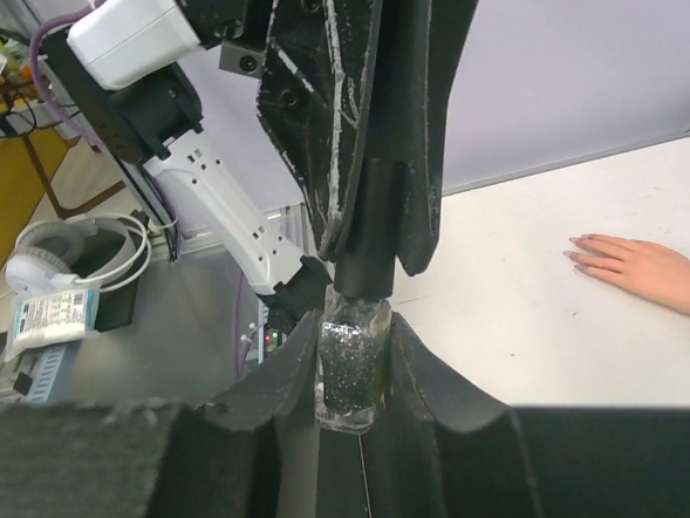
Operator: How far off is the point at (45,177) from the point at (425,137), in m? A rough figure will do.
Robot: Roughly 3.03 m in a straight line.
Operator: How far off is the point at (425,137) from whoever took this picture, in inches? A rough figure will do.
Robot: Its depth is about 4 in.
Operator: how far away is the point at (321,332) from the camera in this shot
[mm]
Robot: 112 mm, roughly.
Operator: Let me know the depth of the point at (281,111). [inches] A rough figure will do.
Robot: Approximately 6 in.
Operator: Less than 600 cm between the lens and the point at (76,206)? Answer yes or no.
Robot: yes
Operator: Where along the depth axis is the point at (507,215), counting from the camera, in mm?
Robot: It's 742 mm away.
